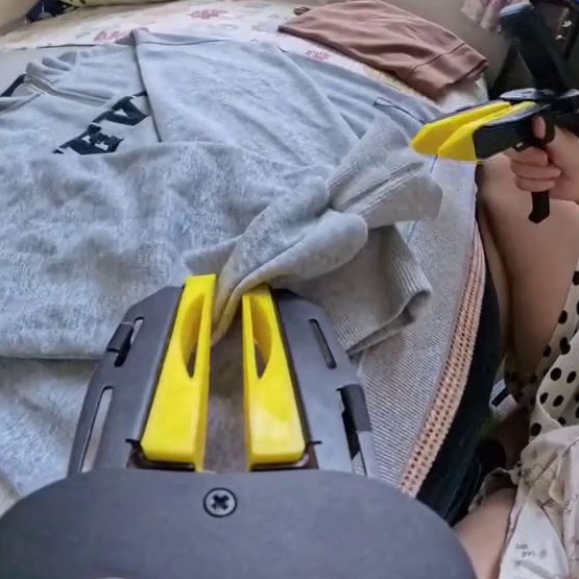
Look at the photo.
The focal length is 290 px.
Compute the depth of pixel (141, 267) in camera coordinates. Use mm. 204
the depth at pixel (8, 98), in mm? 285
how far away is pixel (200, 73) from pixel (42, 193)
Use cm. 29.3
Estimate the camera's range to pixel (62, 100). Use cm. 30.7
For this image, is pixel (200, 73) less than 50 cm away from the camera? yes
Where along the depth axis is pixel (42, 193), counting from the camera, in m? 0.223
